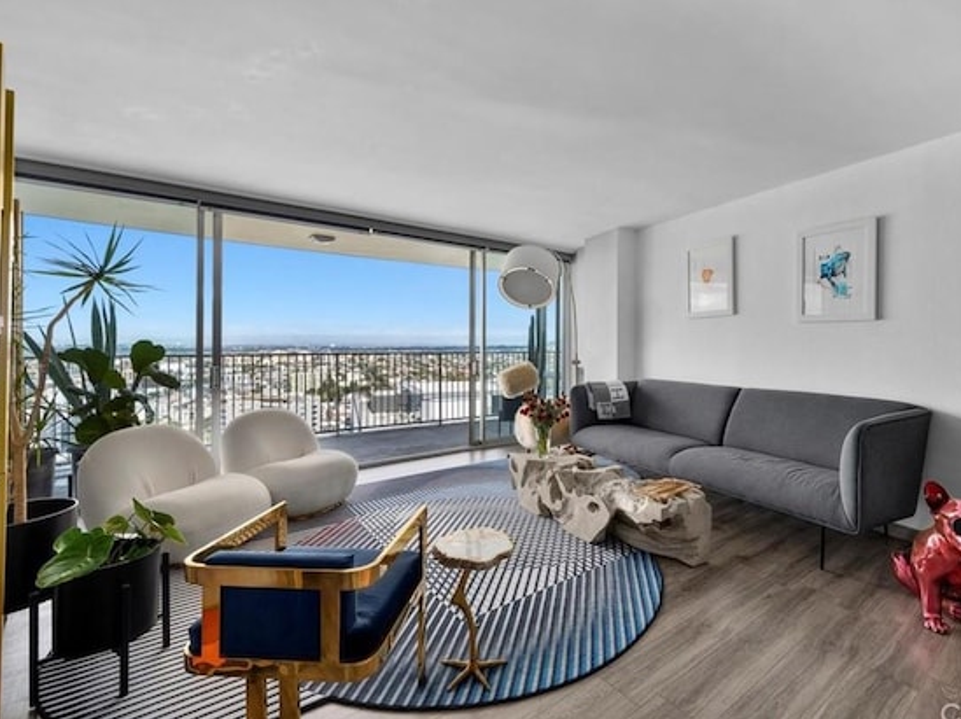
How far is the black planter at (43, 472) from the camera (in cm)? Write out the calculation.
Edges: (43, 446), (38, 498)
Real span ≈ 29.6 cm
Apparent span = sqrt((43 - 38)^2 + (498 - 446)^2) = 52 px
Focal length ≈ 480 px
Distance from the camera = focal length * real span / apparent span = 480 * 29.6 / 52 = 273.2 cm
